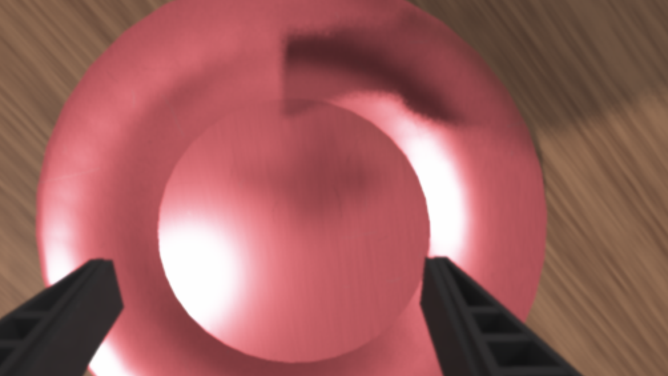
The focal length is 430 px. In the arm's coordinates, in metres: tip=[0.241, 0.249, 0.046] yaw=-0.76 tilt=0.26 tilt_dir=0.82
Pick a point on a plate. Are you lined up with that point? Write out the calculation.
Plate: pixel (288, 212)
Going straight down, the gripper lands at: (293, 200)
Gap right in the picture ≈ -0.002 m
Gap up in the picture ≈ -0.006 m
Picture right, in the arm's axes = (cos(yaw), sin(yaw)) = (cos(-0.76), sin(-0.76)) = (0.725, -0.689)
Picture up, in the arm's axes = (-sin(yaw), cos(yaw)) = (0.689, 0.725)
Move = gap right × picture right + gap up × picture up = -0.002 × (0.725, -0.689) + (-0.006) × (0.689, 0.725) = (-0.006, -0.003) m
Goal = tip + move = (0.241, 0.249) + (-0.006, -0.003) = (0.235, 0.246) m
Distance to move = √((-0.006)² + (-0.003)²) = 0.007 m
Lined up (within 0.02 m)? 0.007 < 0.02, so yes
